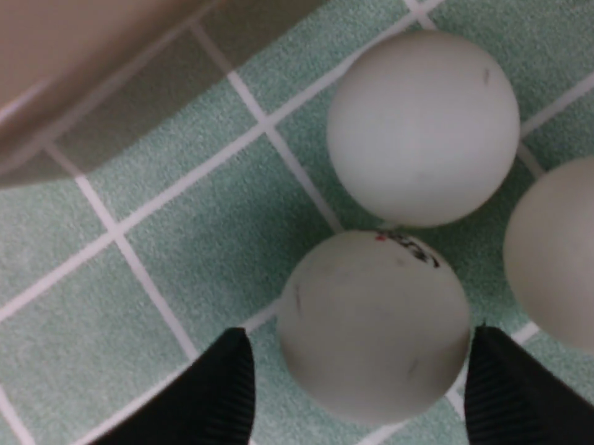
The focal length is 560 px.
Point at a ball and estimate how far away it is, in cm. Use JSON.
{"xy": [423, 127], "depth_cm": 10.9}
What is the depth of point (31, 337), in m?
0.147
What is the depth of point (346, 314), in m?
0.105
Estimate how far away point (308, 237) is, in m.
0.142
